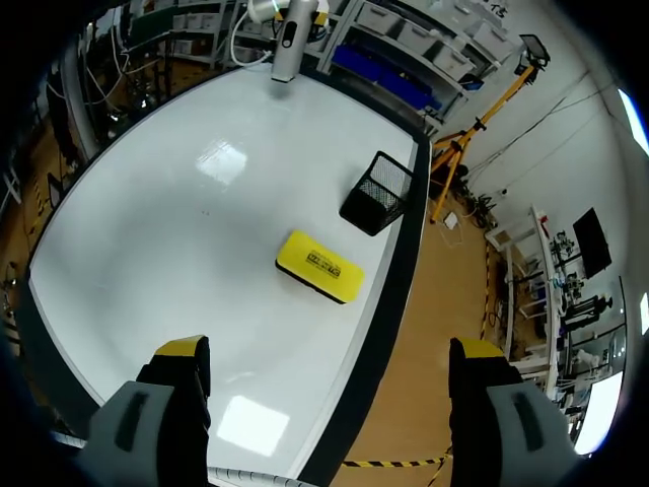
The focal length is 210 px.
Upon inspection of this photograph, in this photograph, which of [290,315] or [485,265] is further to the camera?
[485,265]

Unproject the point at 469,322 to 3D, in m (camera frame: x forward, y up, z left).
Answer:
(1.451, -0.623, -1.176)

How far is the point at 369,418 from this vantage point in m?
0.912

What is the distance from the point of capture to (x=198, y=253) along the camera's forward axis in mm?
236

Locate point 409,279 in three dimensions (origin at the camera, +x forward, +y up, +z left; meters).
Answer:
(0.347, -0.053, -0.136)

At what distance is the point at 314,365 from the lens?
0.777ft

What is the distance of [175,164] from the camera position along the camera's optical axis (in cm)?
26.4

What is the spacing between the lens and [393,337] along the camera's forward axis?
0.968 ft

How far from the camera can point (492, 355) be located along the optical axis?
7.2cm

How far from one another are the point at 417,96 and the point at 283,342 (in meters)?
1.861

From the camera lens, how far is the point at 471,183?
2.159m

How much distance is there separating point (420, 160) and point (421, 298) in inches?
43.18

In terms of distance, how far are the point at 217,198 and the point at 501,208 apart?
314.8cm

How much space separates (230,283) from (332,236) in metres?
0.159

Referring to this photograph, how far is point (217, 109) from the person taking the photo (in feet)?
1.113

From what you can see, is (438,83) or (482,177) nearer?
(438,83)

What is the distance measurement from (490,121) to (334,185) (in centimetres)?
235.9

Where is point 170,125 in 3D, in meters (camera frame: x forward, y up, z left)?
(0.283, 0.245, 0.316)

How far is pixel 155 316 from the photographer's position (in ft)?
0.607

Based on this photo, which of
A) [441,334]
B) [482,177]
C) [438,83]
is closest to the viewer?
[441,334]

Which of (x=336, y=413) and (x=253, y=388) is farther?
(x=336, y=413)

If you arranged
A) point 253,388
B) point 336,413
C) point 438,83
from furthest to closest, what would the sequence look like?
point 438,83 > point 336,413 > point 253,388

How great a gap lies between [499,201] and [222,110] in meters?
3.045
